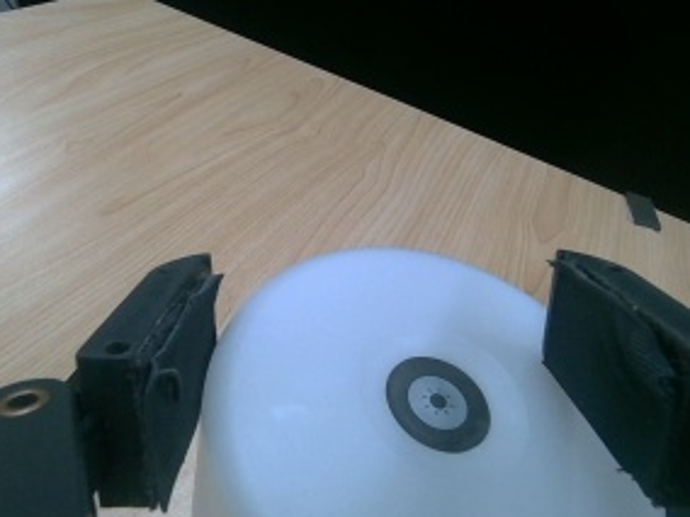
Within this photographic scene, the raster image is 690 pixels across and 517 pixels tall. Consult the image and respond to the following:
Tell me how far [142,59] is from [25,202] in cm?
19.9

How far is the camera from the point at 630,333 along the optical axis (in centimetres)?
7.8

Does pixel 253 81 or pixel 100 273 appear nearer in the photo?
pixel 100 273

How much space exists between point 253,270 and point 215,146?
0.119 m

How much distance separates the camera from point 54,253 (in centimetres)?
25.1

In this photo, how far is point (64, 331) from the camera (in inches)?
8.69

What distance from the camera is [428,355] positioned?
107mm

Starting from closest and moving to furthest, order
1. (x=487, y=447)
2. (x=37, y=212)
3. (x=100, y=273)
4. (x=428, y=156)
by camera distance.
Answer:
(x=487, y=447) → (x=100, y=273) → (x=37, y=212) → (x=428, y=156)

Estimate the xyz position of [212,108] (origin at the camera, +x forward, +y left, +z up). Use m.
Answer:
(0.389, 0.099, 0.112)

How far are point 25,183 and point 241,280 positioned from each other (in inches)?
5.27

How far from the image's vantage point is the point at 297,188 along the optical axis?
0.338 metres

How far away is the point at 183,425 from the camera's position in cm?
8.0

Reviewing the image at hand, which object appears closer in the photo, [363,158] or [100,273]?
[100,273]

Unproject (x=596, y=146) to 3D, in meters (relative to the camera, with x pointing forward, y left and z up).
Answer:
(0.598, -0.281, 0.125)

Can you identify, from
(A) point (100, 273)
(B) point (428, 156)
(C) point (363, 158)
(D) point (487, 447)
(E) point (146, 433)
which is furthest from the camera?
(B) point (428, 156)

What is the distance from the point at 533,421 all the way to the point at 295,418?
4.2 cm

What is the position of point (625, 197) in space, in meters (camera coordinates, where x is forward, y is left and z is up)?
(0.434, -0.227, 0.049)

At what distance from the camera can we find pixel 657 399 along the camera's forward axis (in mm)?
72

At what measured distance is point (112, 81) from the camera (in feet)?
1.262

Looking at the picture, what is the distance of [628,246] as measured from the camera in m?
0.380

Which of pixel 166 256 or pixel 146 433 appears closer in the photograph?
pixel 146 433

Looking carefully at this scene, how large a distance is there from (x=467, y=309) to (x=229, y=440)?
0.179 feet

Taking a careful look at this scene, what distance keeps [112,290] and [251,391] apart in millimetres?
183
